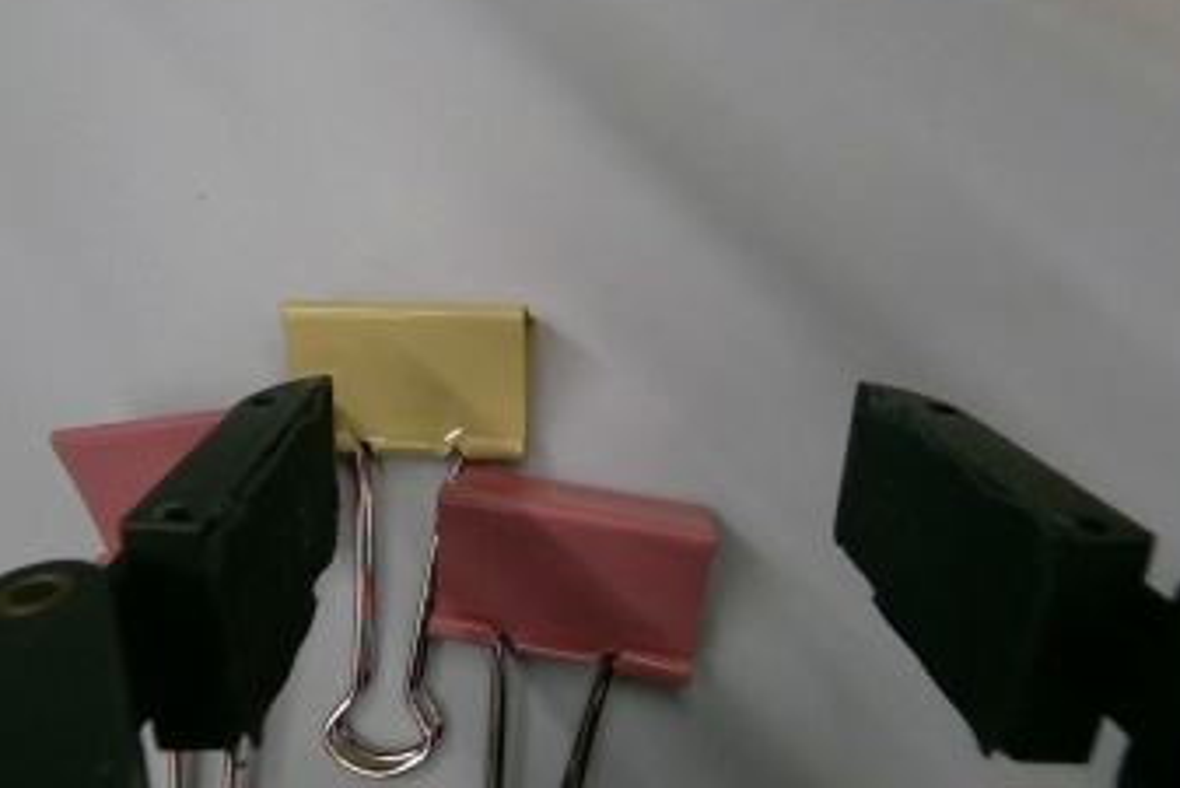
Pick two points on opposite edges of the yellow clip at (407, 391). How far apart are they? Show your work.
Real size ≈ 2.6 cm
Opposite edges: (407, 452), (409, 305)
Apparent size = sqrt((409 - 407)^2 + (452 - 305)^2) = 147 px
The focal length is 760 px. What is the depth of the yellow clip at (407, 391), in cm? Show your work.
Depth = focal length * real size / apparent size = 760 * 2.6 / 147 = 13.4 cm
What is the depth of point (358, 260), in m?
0.15
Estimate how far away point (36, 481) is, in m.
0.15
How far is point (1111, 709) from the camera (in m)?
0.06
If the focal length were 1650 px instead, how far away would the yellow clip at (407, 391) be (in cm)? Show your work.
Depth = focal length * real size / apparent size = 1650 * 2.6 / 147 = 29.2 cm
